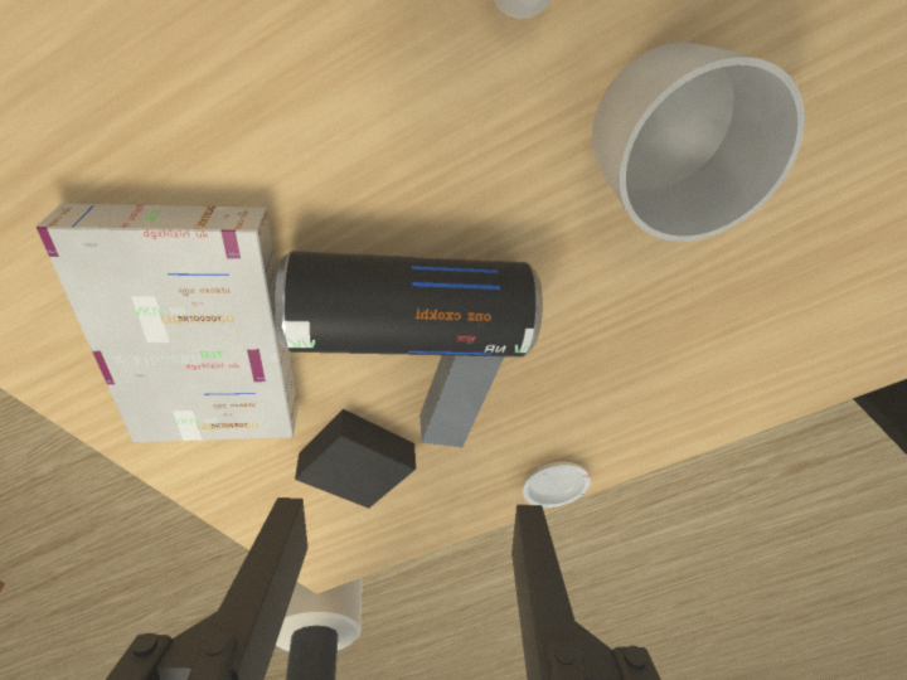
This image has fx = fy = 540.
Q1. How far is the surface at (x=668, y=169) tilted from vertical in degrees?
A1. 90

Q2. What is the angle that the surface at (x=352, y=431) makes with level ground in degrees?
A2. 90

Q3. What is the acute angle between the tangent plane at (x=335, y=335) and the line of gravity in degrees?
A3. 87

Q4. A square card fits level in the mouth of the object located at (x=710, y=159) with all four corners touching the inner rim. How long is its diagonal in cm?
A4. 7

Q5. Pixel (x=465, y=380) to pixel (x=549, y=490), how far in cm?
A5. 18

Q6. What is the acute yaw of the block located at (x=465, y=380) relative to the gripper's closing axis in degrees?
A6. 75

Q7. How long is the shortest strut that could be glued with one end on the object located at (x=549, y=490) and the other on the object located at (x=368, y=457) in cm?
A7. 10

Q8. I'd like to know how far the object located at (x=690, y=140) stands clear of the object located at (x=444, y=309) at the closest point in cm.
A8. 5

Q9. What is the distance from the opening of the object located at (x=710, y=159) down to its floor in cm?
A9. 5

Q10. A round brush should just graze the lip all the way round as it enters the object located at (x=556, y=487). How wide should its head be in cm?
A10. 5

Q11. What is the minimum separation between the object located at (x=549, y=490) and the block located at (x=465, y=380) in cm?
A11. 8

